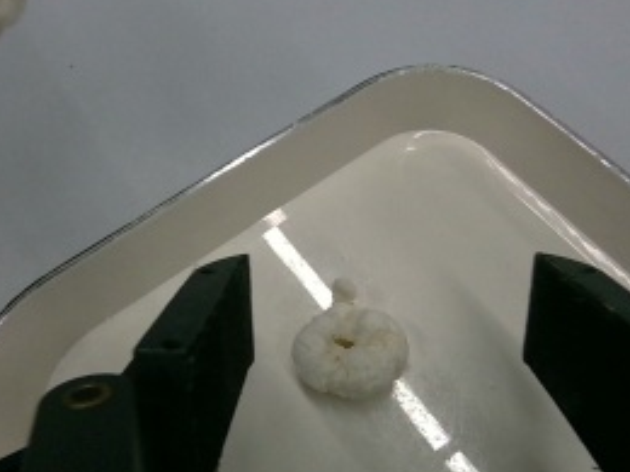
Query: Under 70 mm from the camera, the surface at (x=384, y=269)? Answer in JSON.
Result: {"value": false}
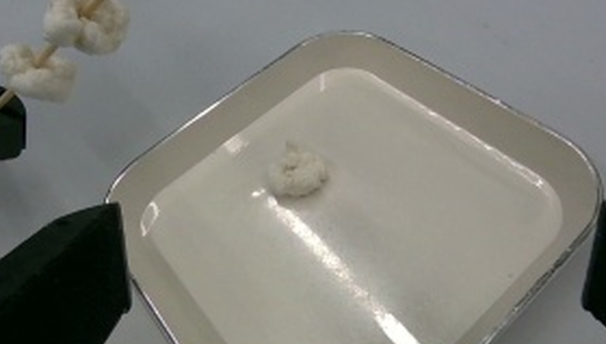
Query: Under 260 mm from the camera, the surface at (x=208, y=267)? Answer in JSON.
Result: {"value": true}
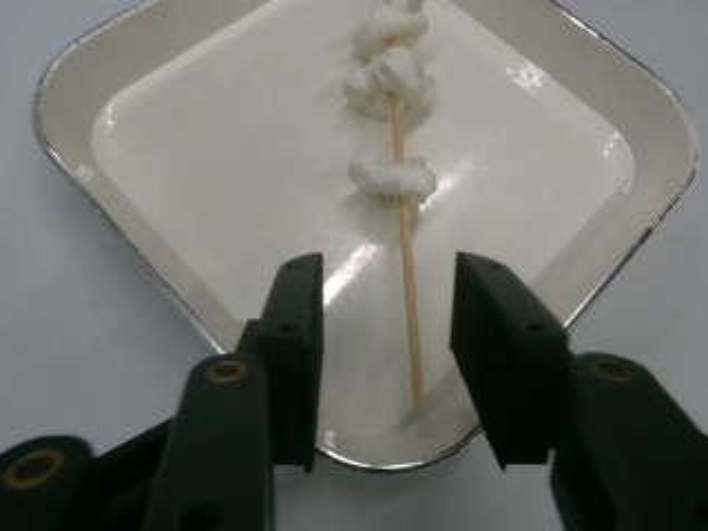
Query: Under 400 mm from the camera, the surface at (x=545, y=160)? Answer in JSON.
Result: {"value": true}
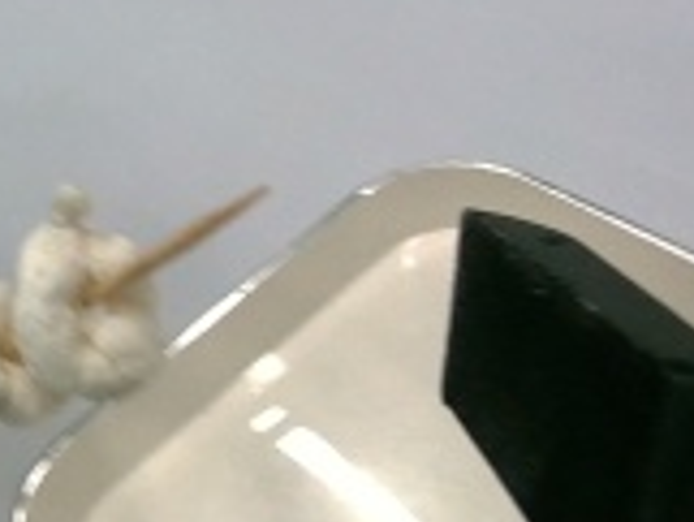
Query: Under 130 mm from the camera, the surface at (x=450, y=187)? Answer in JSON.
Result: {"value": false}
